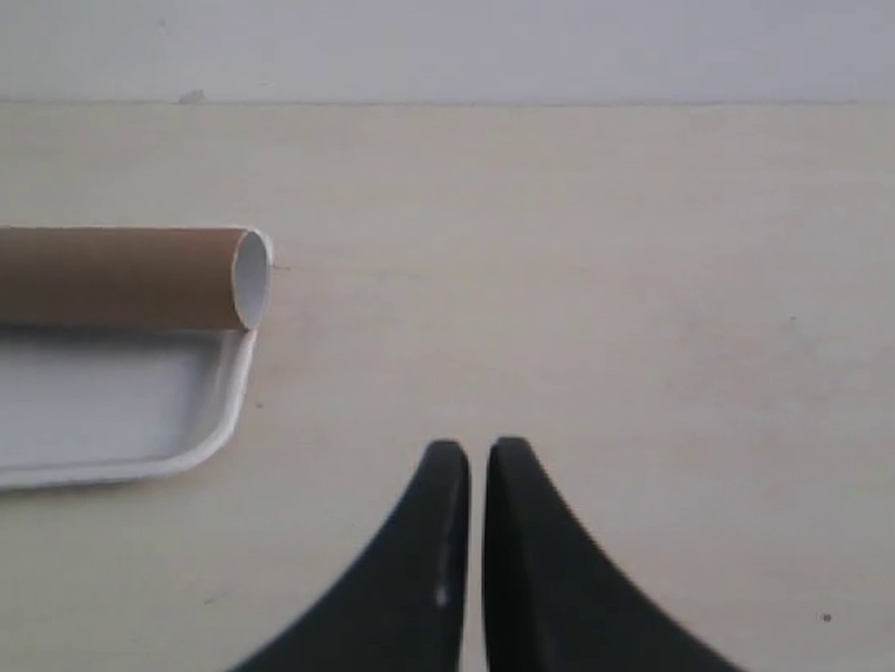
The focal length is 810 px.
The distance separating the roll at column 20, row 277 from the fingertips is three hundred twenty-four millimetres.
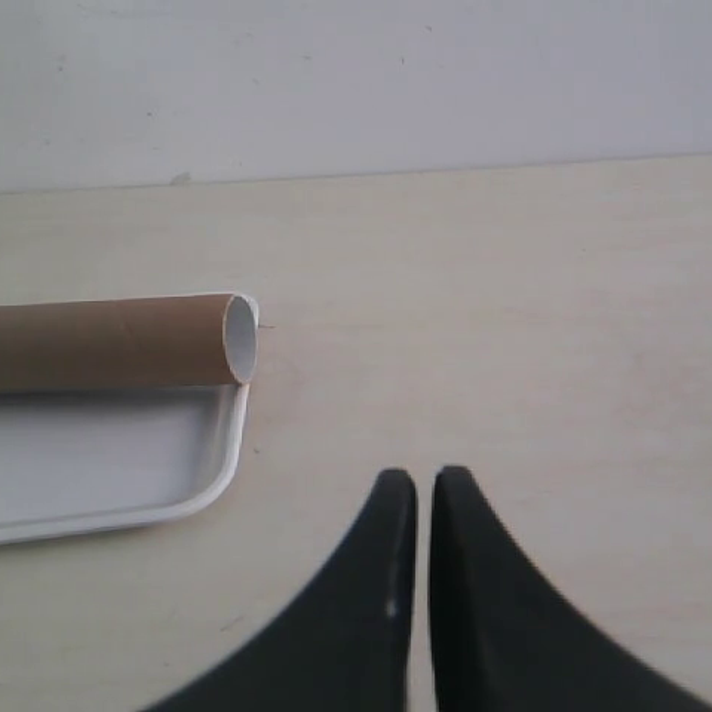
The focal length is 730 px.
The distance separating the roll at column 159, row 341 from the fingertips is two hundred eighty-one millimetres.
